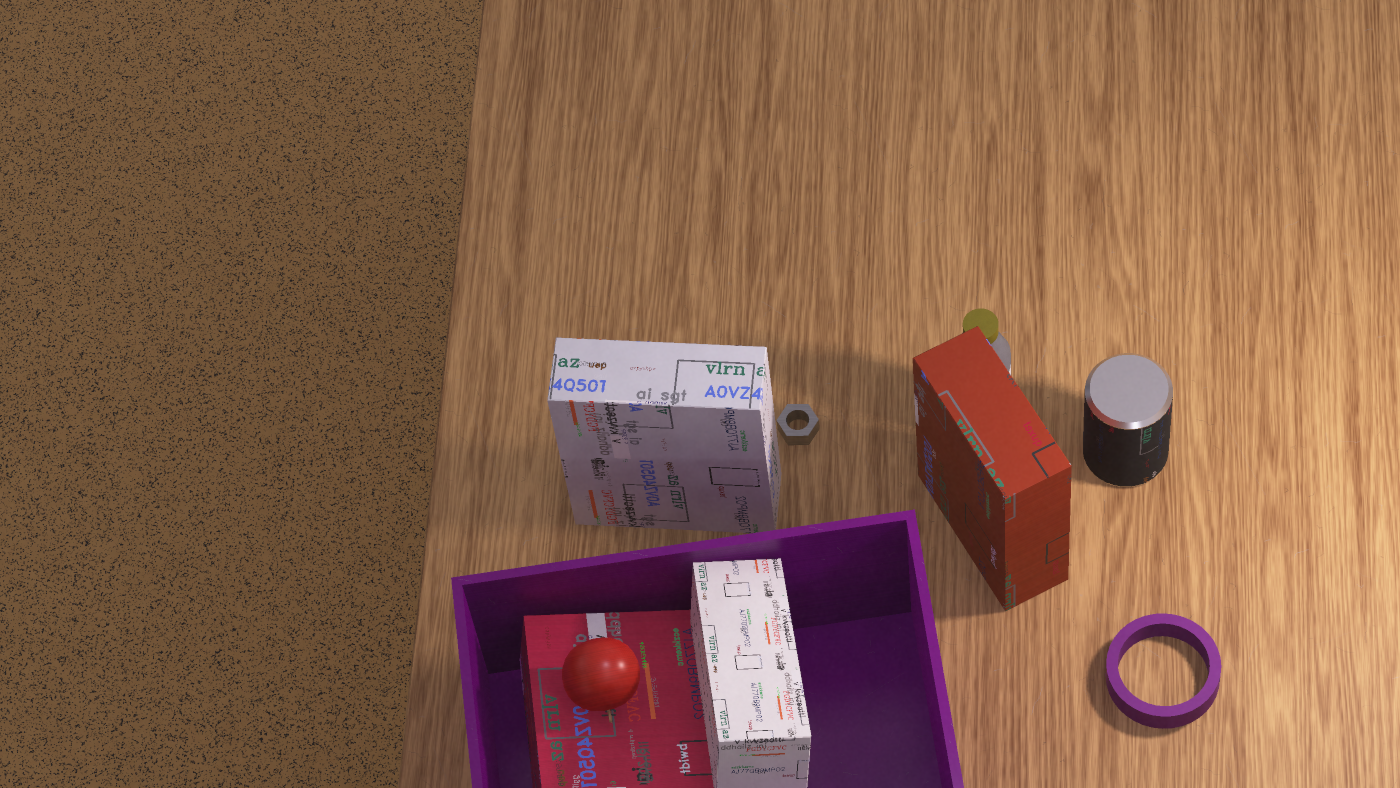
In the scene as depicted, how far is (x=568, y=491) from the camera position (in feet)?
9.937

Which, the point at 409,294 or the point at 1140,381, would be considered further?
the point at 409,294

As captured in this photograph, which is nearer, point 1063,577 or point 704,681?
point 704,681

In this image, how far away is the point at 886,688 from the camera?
2977mm

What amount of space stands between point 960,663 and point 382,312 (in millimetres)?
1496

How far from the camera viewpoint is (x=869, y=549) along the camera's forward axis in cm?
290.3

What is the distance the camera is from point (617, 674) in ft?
9.226

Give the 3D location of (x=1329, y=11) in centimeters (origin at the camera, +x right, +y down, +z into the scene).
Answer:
(58.5, -35.6, 329.2)

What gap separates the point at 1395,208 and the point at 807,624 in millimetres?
667

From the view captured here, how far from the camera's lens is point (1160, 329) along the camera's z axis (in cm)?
313.5

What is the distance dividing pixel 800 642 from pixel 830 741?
3.77 inches

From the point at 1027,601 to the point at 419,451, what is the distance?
53.27 inches

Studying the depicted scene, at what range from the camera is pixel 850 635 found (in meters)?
3.004

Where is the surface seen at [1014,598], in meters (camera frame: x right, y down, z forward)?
(0.266, 0.173, 2.995)

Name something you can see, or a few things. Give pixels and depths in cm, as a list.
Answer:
- box (666, 434): 292.5 cm

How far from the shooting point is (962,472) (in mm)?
2925

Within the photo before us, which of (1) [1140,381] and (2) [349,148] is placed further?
(2) [349,148]

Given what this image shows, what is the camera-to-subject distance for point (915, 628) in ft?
9.778
